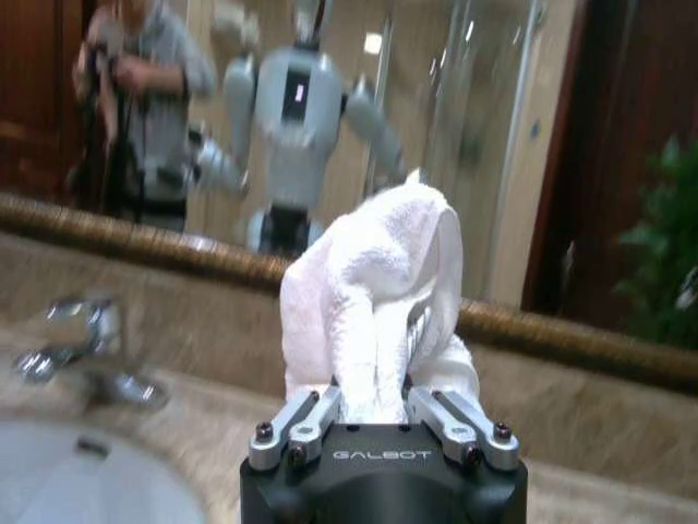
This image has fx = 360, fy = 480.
Along the camera's viewing axis, the point at (29, 275) is 54 cm out.
Looking through the camera, the point at (68, 264) is about 53 cm away.
The point at (678, 381) is at a depth of 53 cm.
By my estimate, the point at (103, 376) is 54 cm from the camera.
The range from the camera to the point at (106, 271) is 53 cm.
The estimated depth of the point at (120, 243) from the camera is 51 cm.
